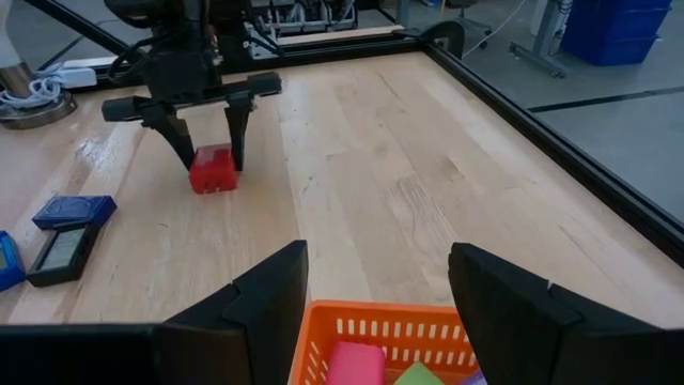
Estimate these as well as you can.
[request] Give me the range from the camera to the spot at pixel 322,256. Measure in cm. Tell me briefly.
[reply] The distance from the camera to the spot at pixel 322,256 is 30.5 cm.
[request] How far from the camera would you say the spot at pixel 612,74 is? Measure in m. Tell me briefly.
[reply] Measured from the camera, the spot at pixel 612,74 is 2.605 m away.
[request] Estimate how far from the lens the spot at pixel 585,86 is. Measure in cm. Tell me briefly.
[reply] In camera coordinates, the spot at pixel 585,86 has a depth of 247.0 cm.
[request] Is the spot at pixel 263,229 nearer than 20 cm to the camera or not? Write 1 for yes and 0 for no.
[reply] 0
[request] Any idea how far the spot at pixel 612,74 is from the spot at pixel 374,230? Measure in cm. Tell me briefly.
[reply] The spot at pixel 612,74 and the spot at pixel 374,230 are 319.1 cm apart.
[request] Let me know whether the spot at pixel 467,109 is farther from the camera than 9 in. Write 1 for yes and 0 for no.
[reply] 1
